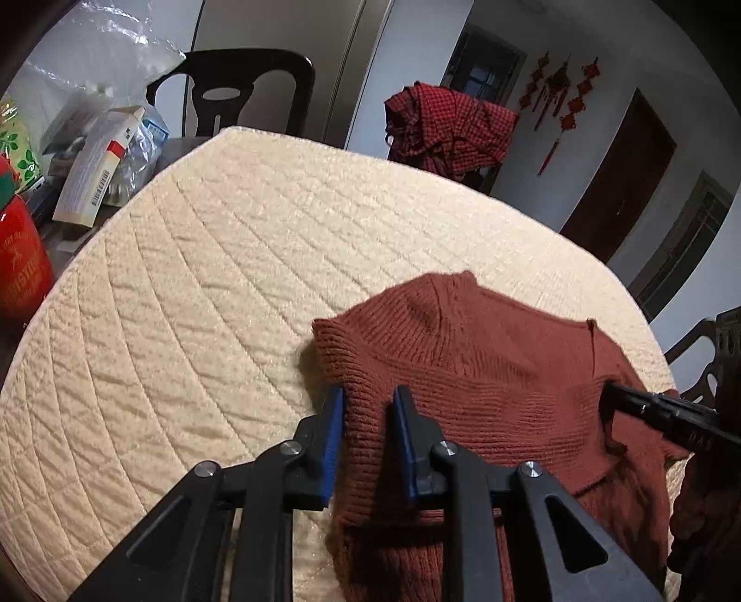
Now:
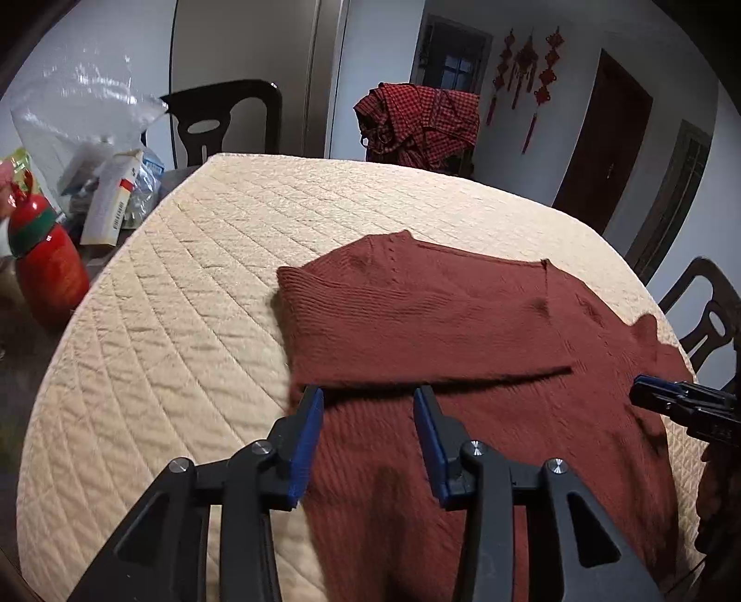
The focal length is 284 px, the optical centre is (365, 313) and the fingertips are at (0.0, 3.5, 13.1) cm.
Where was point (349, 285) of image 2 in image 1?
[410, 365]
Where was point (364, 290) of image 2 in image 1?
[428, 375]
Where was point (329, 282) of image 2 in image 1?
[385, 356]
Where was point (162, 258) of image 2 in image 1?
[145, 260]
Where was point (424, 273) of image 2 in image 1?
[490, 334]
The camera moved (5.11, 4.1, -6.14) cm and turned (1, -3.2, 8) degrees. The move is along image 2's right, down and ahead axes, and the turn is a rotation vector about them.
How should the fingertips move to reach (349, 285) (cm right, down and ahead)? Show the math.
In image 1: (410, 365)
Lens distortion: small
Without the rotation = (410, 365) rotated by (-1, 3.2, -8) degrees = (434, 363)
Disparity in x = 434 − 349 = 85 px
Pixels from centre = 434 − 365 = 69 px
Depth = (focal length × move right − pixels from centre × move ahead) ÷ disparity = (284 × 5.11 − 69 × (-6.14)) ÷ 85 = (1451.24 − (-423.66)) ÷ 85 = 1874.9 ÷ 85 = 22.1 cm
Right of the camera = (x − centre x) × depth ÷ focal length = (349 − 365) × 22.1 ÷ 284 = -1.2 cm
Down from the camera = (y − centre y) × depth ÷ focal length = (285 − 313) × 22.1 ÷ 284 = -2.2 cm
Offset = (right, down, depth) − fingertips = (-1.2, -2.2, 22.1) − (0.0, 3.5, 13.1) = (-1.2, -5.7, 9.0) cm
Between the fingers? no
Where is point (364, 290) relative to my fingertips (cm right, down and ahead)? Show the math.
In image 1: (428, 375)
Lens distortion: small
Without the rotation = (428, 375) rotated by (-1, 3.2, -8) degrees = (454, 370)
Disparity in x = 454 − 364 = 90 px
Pixels from centre = 454 − 365 = 89 px
Depth = (focal length × move right − pixels from centre × move ahead) ÷ disparity = (284 × 5.11 − 89 × (-6.14)) ÷ 90 = (1451.24 − (-546.46)) ÷ 90 = 1997.7 ÷ 90 = 22.2 cm
Right of the camera = (x − centre x) × depth ÷ focal length = (364 − 365) × 22.2 ÷ 284 = -0.1 cm
Down from the camera = (y − centre y) × depth ÷ focal length = (290 − 313) × 22.2 ÷ 284 = -1.8 cm
Offset = (right, down, depth) − fingertips = (-0.1, -1.8, 22.2) − (0.0, 3.5, 13.1) = (-0.1, -5.3, 9.1) cm
Between the fingers? no
